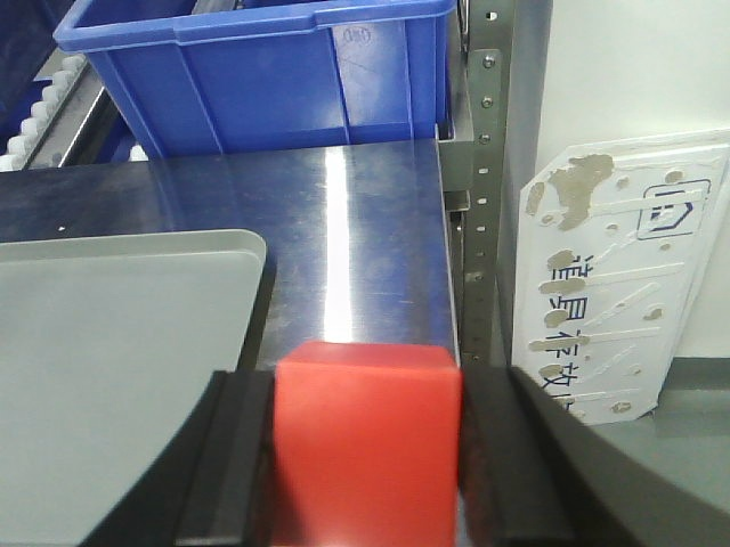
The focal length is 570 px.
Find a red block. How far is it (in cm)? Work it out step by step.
Pixel: (368, 438)
Endpoints: (274, 444), (457, 447)
Size in pixels = √((457 − 274)² + (447 − 444)²) = 183 px
Physical size ≈ 3.2 cm
Distance = focal length × physical size / size in pixels = 570 × 3.2 / 183 = 10.0 cm
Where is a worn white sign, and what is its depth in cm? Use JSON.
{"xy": [610, 274], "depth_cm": 94.9}
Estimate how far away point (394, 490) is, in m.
0.100
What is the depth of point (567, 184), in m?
0.833
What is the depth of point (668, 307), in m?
1.007
